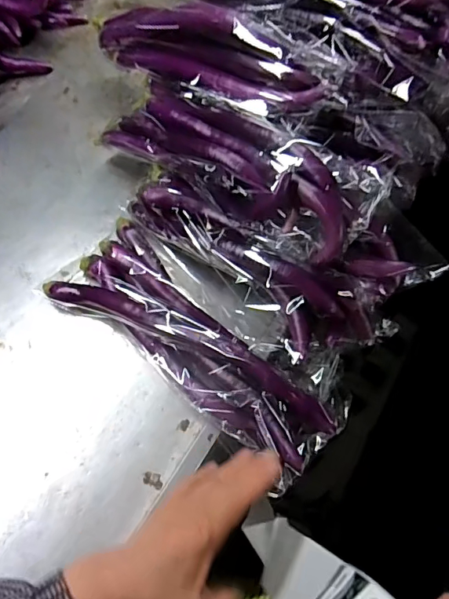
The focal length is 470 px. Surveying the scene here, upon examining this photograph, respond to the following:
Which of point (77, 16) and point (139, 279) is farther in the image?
point (77, 16)

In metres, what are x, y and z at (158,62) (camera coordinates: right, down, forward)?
(-0.092, -0.321, 0.685)

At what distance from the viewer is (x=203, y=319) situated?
56.0cm

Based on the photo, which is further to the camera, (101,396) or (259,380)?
(101,396)

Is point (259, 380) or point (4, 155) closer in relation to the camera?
point (259, 380)

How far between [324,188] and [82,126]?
443 mm

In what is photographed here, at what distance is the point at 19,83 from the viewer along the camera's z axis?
0.83 m

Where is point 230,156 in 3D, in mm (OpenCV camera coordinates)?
(5, -164, 576)

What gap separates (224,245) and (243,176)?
0.08 m

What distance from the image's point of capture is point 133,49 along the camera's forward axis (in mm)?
710

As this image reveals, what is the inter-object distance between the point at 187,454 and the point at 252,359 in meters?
0.13

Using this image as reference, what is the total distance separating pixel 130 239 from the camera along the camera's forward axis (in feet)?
2.10

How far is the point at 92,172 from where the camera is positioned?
0.73 m

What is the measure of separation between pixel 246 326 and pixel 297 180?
0.17 meters

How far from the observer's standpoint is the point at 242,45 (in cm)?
58.8

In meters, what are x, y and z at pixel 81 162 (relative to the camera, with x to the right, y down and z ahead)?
(-0.221, -0.207, 0.739)

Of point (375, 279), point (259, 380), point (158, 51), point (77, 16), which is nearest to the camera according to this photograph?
point (259, 380)

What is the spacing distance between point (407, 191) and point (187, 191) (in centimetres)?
29.7

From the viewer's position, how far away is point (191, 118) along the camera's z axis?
0.63 metres

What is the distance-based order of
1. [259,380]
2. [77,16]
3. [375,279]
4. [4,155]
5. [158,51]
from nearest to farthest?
[259,380] → [375,279] → [158,51] → [4,155] → [77,16]

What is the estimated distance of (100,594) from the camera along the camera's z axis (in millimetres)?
304

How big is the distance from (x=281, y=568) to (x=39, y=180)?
63.1 centimetres

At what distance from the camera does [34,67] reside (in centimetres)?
83.8
